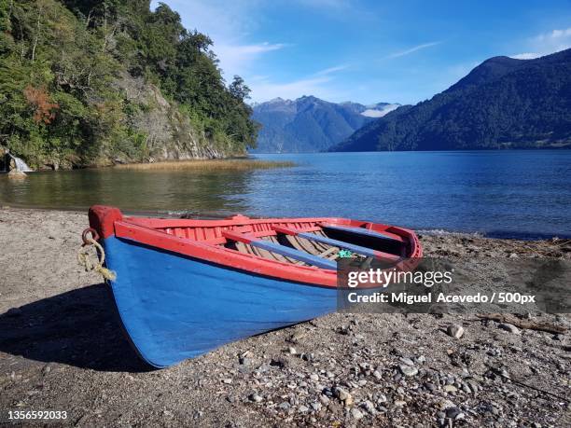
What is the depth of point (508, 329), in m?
5.473
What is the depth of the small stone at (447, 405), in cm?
380.9
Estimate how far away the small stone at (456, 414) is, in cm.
366.4
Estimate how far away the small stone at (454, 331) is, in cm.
534.4
